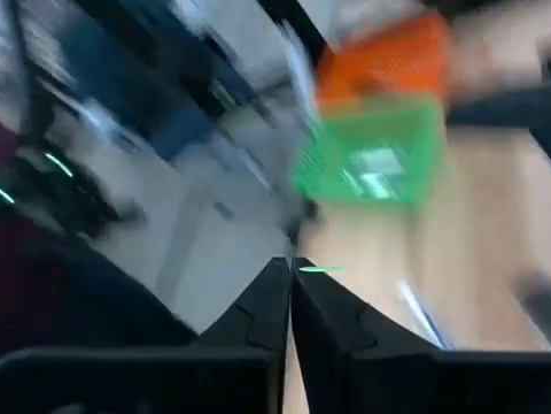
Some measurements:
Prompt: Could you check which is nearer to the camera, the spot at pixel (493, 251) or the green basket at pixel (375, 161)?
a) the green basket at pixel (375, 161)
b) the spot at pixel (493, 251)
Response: b) the spot at pixel (493, 251)

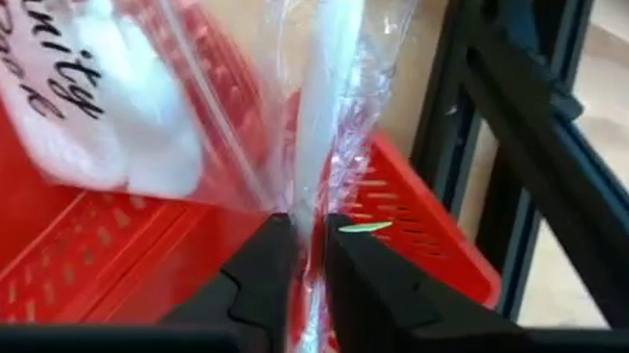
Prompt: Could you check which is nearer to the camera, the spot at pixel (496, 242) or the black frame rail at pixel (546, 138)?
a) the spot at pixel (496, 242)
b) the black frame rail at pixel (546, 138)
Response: b) the black frame rail at pixel (546, 138)

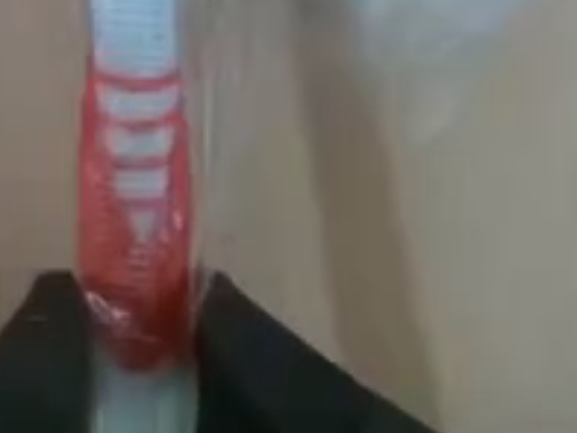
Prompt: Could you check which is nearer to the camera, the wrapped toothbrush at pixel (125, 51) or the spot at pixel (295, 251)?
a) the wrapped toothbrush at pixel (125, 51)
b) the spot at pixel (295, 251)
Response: a) the wrapped toothbrush at pixel (125, 51)

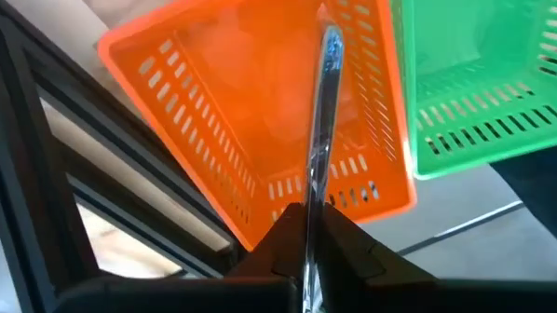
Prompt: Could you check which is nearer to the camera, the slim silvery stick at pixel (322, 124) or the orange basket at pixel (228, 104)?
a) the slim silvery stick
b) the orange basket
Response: a) the slim silvery stick

